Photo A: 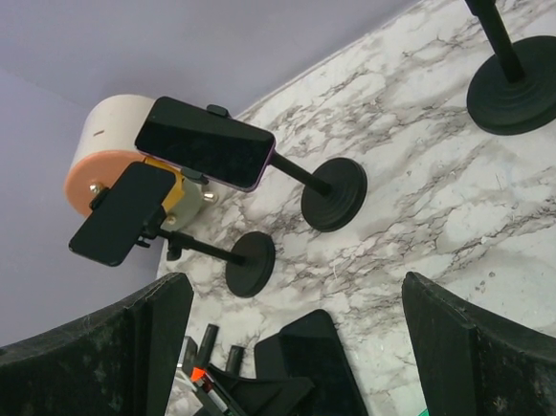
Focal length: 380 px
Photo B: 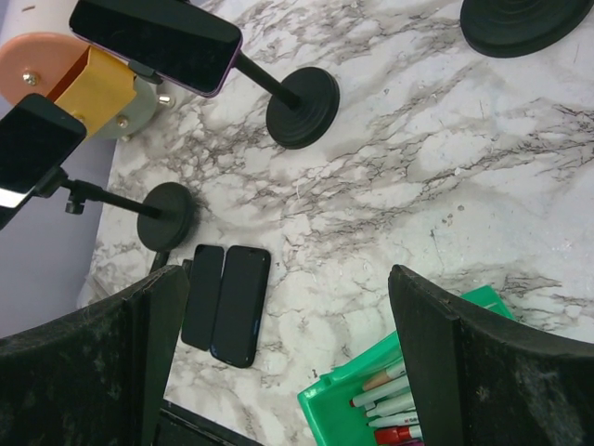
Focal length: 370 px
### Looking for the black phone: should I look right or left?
Left.

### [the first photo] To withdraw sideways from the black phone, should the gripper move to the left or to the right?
Right.

